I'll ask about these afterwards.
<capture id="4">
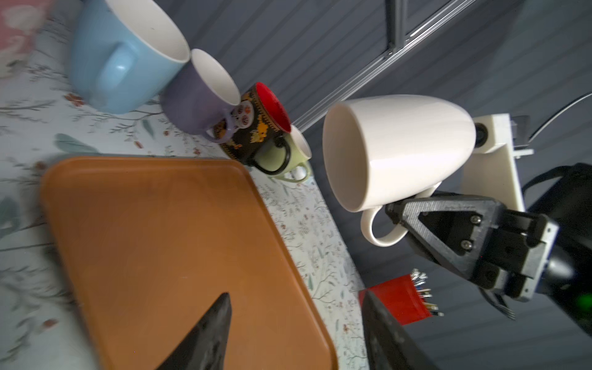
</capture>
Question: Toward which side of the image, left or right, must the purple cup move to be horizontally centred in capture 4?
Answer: right

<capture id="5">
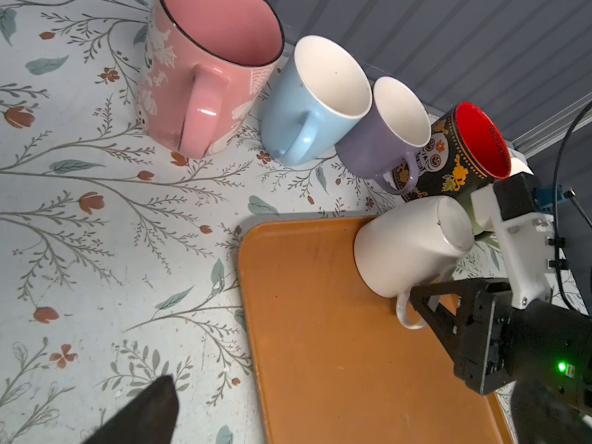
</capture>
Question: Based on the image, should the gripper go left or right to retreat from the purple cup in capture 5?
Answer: left

